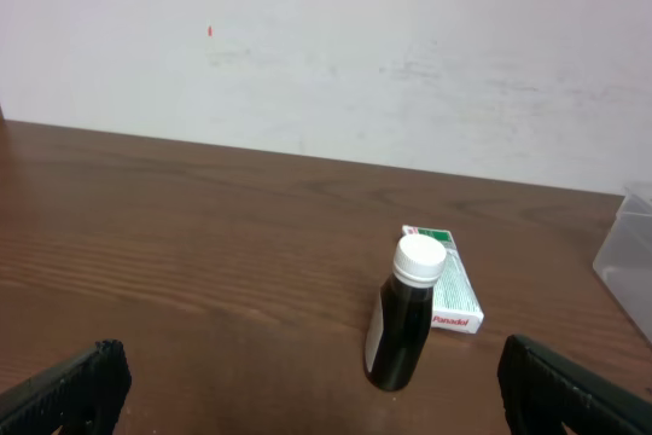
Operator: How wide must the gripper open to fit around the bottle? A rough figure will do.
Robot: Around 0.04 metres.
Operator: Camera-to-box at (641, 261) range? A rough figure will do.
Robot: Around 0.37 metres.
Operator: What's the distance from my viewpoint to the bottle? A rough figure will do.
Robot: Around 0.25 metres.
